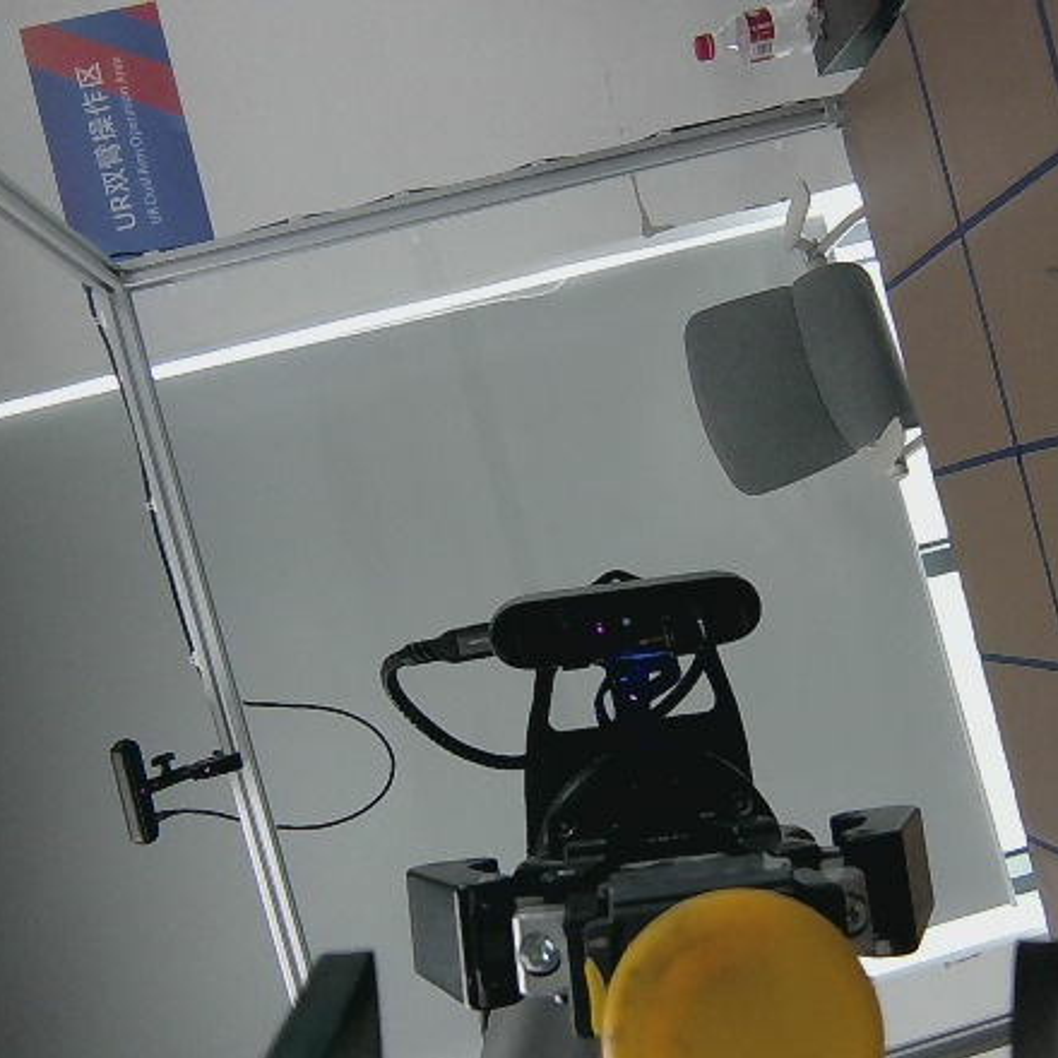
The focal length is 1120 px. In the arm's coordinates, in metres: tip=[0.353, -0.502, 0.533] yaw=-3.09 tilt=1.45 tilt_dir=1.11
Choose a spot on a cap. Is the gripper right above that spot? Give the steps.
Cap: pixel (736, 1023)
Going straight down, the gripper lands: right of the picture
Error right in the picture ≈ 0.007 m (measured in the arm's xy plane; from this camera angle, the point appears left of the landing spot)
Error up in the picture ≈ -0.020 m
Picture right, in the arm's axes = (cos(yaw), sin(yaw)) = (cos(-3.09), sin(-3.09)) = (-0.999, -0.052)
Picture up, in the arm's axes = (-sin(yaw), cos(yaw)) = (0.052, -0.999)
Move = error right × picture right + error up × picture up = 0.007 × (-0.999, -0.052) + (-0.020) × (0.052, -0.999) = (-0.008, 0.020) m
Goal = tip + move = (0.353, -0.502) + (-0.008, 0.020) = (0.345, -0.482) m
Distance to move = √((-0.008)² + 0.020²) = 0.022 m
Lined up (within 0.02 m)? 0.022 ≥ 0.02, so no
